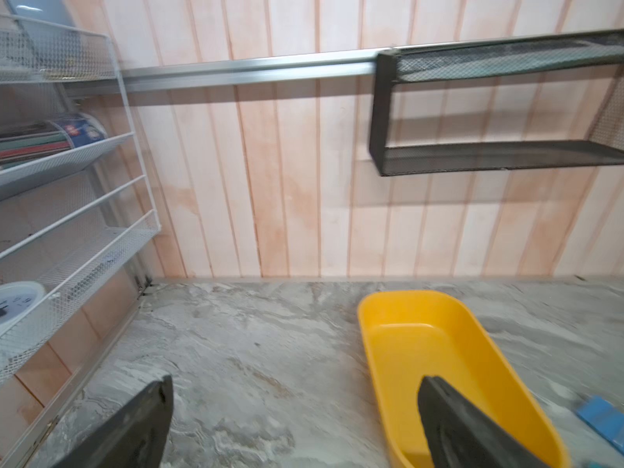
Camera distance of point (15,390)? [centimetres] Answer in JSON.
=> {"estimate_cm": 35.7}
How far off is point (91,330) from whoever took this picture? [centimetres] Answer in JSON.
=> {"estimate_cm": 46.4}
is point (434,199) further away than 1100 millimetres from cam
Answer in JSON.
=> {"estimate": false}
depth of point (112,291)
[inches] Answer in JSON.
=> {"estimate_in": 20.5}
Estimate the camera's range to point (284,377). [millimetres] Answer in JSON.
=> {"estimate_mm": 371}
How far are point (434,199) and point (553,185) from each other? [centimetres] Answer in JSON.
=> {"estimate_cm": 19.6}
